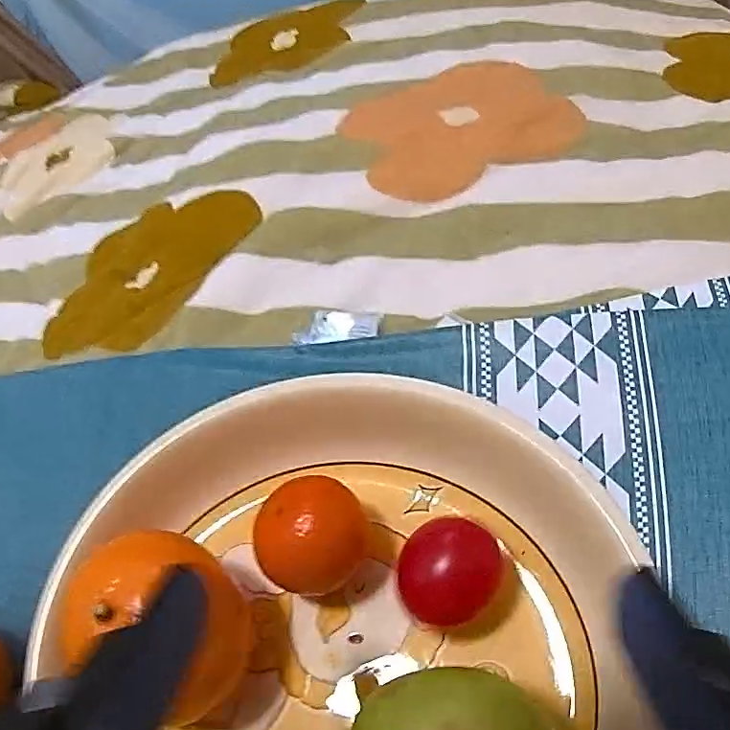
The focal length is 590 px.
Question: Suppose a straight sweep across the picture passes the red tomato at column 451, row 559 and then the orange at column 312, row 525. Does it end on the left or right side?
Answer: Left

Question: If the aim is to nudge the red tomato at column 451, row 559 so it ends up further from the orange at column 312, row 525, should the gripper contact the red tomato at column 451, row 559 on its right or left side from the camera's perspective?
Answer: Left

